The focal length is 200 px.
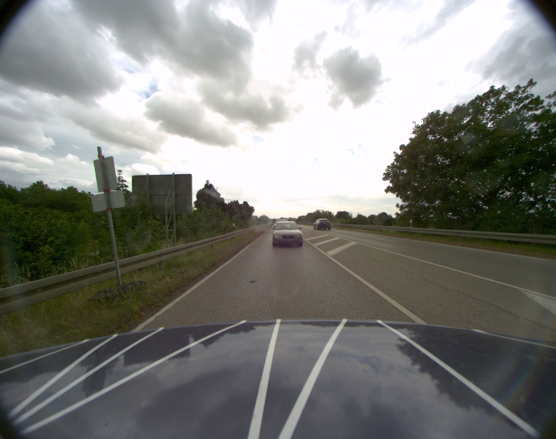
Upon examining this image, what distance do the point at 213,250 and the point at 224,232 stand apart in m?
6.69

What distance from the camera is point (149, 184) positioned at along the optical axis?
7593 millimetres

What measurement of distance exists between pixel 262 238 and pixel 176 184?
36.0 ft

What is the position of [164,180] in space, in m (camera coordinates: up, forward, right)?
(1.56, 7.41, -4.36)

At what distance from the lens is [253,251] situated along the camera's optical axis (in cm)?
1035

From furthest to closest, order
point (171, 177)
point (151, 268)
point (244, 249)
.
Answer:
point (244, 249) > point (171, 177) > point (151, 268)

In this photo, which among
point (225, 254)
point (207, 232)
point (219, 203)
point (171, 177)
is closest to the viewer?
point (171, 177)

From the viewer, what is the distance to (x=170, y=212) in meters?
7.25

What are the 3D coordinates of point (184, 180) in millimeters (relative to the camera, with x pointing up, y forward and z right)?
(1544, 7338, -3561)

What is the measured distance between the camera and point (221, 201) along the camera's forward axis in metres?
28.2

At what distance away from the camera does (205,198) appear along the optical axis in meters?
26.6

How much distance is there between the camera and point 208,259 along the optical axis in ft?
24.9

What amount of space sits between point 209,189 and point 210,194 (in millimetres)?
820

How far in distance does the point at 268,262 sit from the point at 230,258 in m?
1.83

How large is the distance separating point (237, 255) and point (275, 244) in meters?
2.51

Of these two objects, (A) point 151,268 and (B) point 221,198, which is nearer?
(A) point 151,268

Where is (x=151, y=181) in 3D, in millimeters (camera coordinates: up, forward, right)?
(1556, 7610, -4976)

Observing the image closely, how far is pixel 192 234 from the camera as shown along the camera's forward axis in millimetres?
11783

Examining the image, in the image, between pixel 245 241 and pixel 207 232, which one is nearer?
pixel 245 241

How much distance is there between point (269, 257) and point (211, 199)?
2078 cm

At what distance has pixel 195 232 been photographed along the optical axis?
11.8m

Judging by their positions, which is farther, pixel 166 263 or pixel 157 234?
pixel 157 234

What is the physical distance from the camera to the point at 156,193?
7590 millimetres
